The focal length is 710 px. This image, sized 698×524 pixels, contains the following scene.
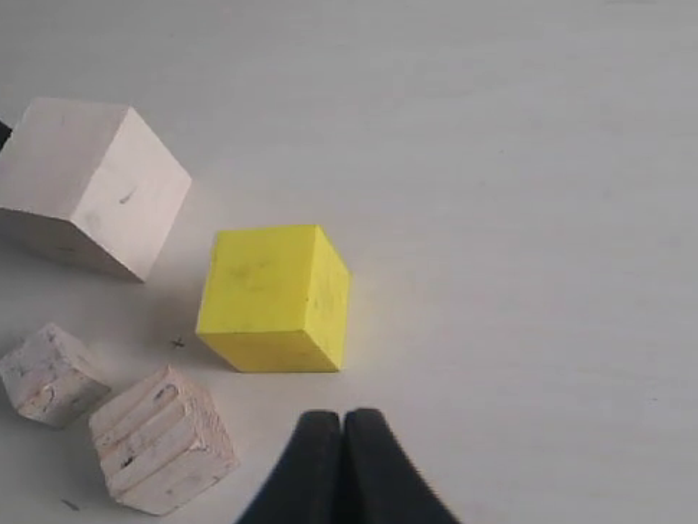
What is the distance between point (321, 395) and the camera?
381 mm

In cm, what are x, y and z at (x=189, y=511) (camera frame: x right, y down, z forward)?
(-8.5, 13.2, 37.4)

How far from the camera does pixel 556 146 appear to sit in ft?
1.34

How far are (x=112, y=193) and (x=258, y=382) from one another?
13.5cm

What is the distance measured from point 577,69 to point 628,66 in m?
0.03

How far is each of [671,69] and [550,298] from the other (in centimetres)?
15.5

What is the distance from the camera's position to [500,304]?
0.37 metres

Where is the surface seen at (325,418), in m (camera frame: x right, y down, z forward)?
(-0.004, 0.025, 0.112)

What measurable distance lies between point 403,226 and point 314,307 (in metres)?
0.09

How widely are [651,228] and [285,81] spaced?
0.26m

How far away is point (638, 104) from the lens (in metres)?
0.41

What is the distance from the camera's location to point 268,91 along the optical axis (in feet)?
1.64

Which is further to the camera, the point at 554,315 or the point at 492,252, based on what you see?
the point at 492,252

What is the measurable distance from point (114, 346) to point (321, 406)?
14.6 centimetres

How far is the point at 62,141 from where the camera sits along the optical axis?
0.40 metres

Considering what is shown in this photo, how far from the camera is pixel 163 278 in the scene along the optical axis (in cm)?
44.9

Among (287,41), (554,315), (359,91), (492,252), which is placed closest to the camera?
(554,315)

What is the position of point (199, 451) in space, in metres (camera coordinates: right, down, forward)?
(-0.072, 0.091, 0.340)

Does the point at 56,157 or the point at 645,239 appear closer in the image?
the point at 645,239

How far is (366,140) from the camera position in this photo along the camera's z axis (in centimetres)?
45.2

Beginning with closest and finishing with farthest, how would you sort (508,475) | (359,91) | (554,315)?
(508,475), (554,315), (359,91)

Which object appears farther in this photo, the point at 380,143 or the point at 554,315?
the point at 380,143

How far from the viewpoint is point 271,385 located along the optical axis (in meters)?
0.39
